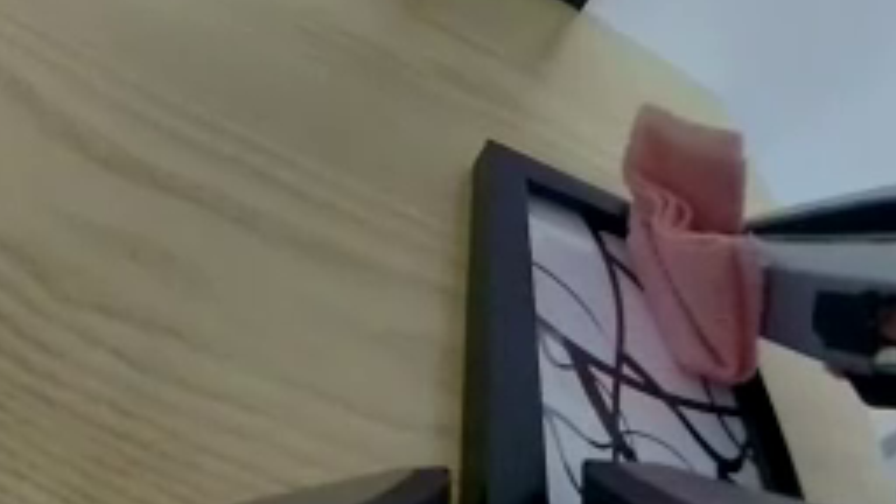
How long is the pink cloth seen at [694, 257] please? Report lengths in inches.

close to 3.4 inches

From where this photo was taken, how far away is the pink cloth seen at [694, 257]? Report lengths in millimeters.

Roughly 165 millimeters from the viewpoint.

